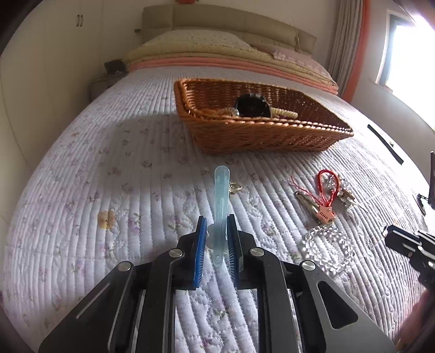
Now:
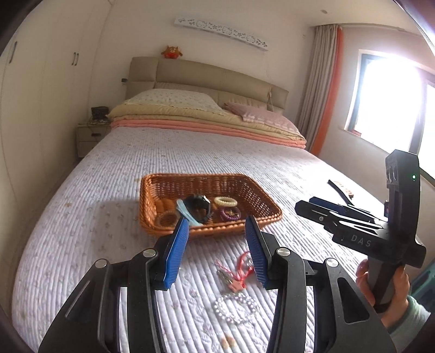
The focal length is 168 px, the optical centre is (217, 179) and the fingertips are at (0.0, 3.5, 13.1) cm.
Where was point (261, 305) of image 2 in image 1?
[353, 244]
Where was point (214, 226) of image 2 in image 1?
[289, 121]
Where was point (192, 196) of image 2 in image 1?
[248, 95]
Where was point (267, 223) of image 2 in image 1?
[339, 137]
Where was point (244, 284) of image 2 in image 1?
[333, 212]
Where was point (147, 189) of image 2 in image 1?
[184, 91]
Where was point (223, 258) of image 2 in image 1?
[297, 177]
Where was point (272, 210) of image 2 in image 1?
[340, 124]
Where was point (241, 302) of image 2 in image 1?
[331, 240]
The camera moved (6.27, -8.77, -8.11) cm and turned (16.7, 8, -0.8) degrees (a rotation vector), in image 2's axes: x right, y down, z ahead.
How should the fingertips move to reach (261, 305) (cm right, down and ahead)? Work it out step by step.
Same point in image 1: (353, 244)
Lens distortion: too large to triangulate
Estimated depth ≈ 20.5 cm
Right of the camera ≈ 7.0 cm
Down from the camera ≈ 20.1 cm
From the fingertips = (right, down, depth) − fingertips = (7.0, 20.1, 20.5) − (0.0, 3.5, 13.1) = (7.0, 16.6, 7.4) cm
Between the fingers? no
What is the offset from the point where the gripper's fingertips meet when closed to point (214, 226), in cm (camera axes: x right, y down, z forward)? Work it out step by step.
Same point in image 1: (289, 121)
Lens distortion: too large to triangulate
Estimated depth ≈ 26.9 cm
Right of the camera = (x − centre x) × depth / focal length = (214 − 217) × 26.9 / 168 = -0.5 cm
Down from the camera = (y − centre y) × depth / focal length = (226 − 179) × 26.9 / 168 = 7.5 cm
From the fingertips = (right, down, depth) − fingertips = (-0.5, 7.5, 26.9) − (0.0, 3.5, 13.1) = (-0.5, 4.0, 13.8) cm
Between the fingers? no
